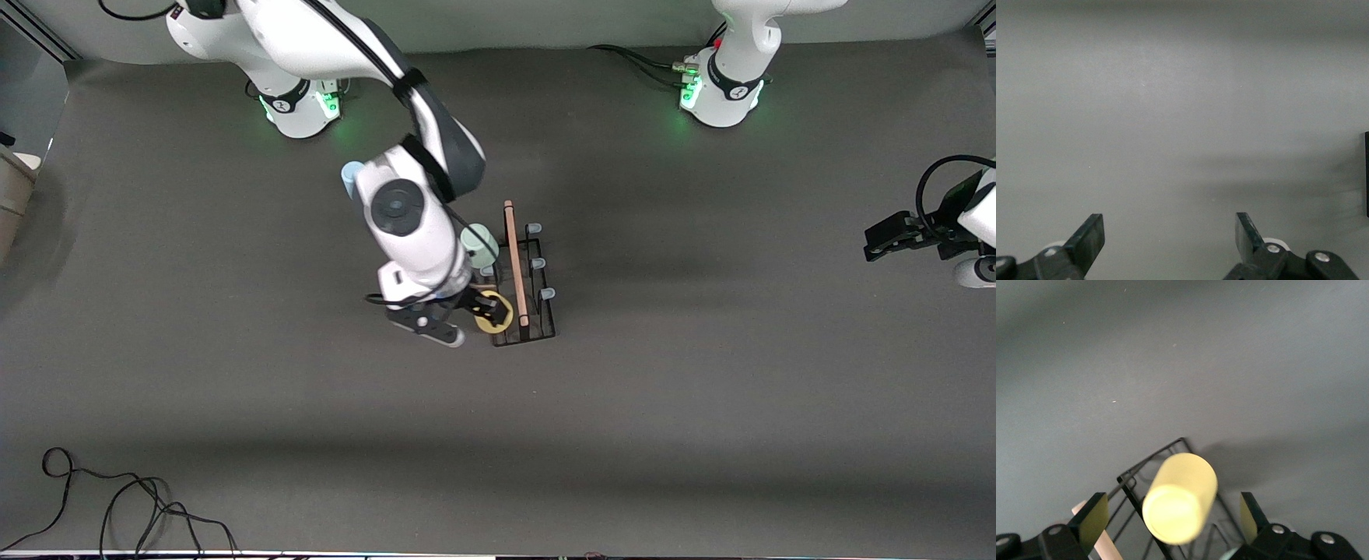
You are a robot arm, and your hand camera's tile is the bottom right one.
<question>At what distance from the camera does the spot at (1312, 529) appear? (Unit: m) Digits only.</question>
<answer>0.339</answer>
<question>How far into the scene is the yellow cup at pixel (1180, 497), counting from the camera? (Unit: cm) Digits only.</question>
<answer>20.1</answer>
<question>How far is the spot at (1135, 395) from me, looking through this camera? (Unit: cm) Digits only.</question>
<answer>35.7</answer>
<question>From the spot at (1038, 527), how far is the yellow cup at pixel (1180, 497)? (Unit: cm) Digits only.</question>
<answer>37.8</answer>
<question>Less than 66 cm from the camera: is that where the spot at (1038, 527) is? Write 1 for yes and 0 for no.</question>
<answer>1</answer>
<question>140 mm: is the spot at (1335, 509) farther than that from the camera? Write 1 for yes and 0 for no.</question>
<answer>1</answer>
